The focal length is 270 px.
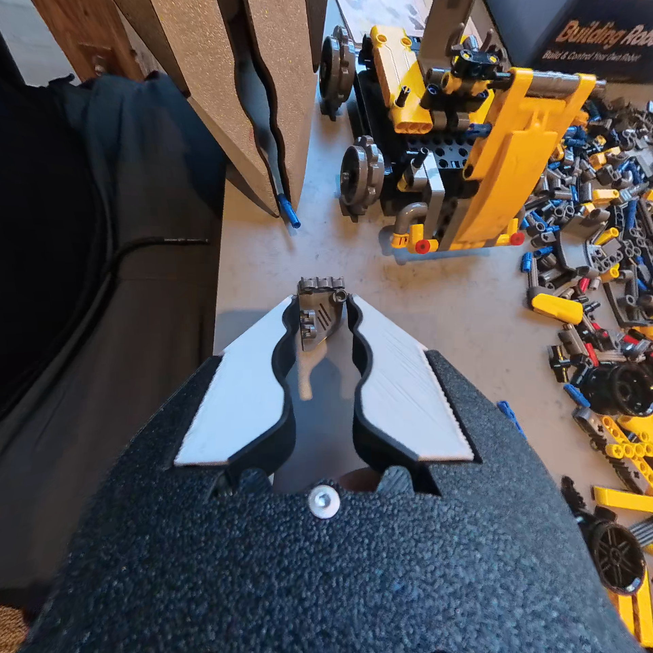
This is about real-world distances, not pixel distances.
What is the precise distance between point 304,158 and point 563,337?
20.1cm

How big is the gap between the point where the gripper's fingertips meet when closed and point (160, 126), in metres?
0.262

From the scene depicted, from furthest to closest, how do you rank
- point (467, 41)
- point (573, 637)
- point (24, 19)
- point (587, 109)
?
point (24, 19)
point (587, 109)
point (467, 41)
point (573, 637)

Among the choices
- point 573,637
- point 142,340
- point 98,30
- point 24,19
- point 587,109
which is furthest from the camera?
point 24,19

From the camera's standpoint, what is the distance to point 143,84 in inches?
10.93

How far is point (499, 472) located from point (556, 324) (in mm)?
180

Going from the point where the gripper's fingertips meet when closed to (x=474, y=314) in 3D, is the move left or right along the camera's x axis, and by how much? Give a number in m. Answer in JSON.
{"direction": "right", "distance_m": 0.097}

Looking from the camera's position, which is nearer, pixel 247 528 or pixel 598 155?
pixel 247 528

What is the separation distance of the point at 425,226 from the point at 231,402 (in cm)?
14.0

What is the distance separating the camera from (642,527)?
0.531ft

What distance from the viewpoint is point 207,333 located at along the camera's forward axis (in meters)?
0.232

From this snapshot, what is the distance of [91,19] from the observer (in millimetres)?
669

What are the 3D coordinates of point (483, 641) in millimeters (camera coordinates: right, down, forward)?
(21, 43, 37)

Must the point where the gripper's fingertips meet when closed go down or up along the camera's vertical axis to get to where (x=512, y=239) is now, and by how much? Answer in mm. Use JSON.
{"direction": "up", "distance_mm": 39}

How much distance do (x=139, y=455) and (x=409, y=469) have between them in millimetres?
62

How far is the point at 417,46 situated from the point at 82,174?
27.4cm

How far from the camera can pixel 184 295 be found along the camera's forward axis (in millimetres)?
233

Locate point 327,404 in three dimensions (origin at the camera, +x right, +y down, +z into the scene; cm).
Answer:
(0.0, 4.2, 14.8)

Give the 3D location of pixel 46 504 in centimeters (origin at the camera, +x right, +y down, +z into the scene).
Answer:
(-18.1, 11.5, 17.7)

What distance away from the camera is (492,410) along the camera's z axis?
2.96 inches

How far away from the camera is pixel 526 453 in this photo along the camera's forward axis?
6.4 cm

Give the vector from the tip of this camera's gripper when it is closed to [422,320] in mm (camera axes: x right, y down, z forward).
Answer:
(60, 10, 18)

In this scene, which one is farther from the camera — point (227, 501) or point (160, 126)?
point (160, 126)

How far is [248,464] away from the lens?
6.4cm

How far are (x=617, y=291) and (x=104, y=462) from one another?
388 millimetres

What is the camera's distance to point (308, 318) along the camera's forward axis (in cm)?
14.8

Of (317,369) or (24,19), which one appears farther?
(24,19)
